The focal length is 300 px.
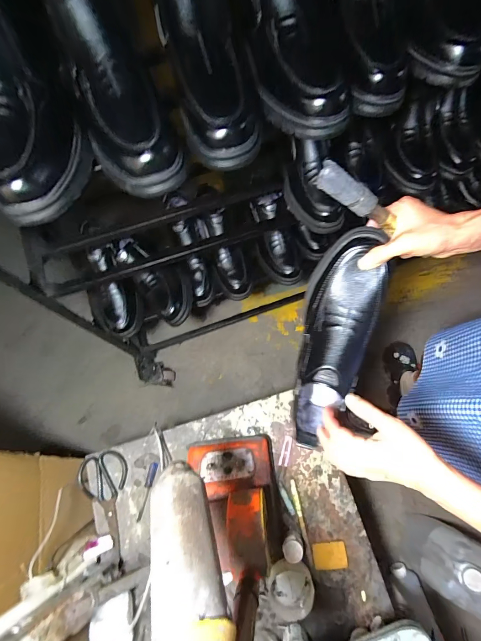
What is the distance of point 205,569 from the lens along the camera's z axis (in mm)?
252

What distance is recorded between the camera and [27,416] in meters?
1.182

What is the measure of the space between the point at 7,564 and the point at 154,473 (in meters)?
0.278

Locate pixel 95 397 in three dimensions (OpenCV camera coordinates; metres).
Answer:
(-0.534, 0.301, 1.179)

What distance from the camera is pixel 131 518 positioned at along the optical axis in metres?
0.663

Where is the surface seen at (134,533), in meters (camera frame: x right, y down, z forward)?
(-0.227, 0.471, 0.650)

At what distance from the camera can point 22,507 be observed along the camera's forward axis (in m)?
0.639

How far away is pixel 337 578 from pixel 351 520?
11.7 cm

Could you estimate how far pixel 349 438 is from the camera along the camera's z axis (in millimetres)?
316

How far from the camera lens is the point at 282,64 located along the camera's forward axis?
0.419m

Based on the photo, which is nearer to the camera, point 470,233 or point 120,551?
point 470,233

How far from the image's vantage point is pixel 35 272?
2.299 ft

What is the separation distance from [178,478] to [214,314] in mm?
918

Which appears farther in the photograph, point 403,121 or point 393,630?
point 403,121

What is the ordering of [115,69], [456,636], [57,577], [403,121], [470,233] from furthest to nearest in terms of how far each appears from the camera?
[456,636] > [403,121] > [57,577] > [115,69] > [470,233]

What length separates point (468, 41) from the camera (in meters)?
0.421

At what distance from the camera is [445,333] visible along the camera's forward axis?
24.42 inches

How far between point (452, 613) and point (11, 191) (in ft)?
4.935

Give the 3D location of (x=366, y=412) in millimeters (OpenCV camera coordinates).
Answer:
(140, 103, 311)

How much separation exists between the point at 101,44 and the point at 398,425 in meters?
0.531

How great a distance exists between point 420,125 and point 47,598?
1.125 m

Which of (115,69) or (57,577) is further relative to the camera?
(57,577)

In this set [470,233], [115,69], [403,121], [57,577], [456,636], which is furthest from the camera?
[456,636]
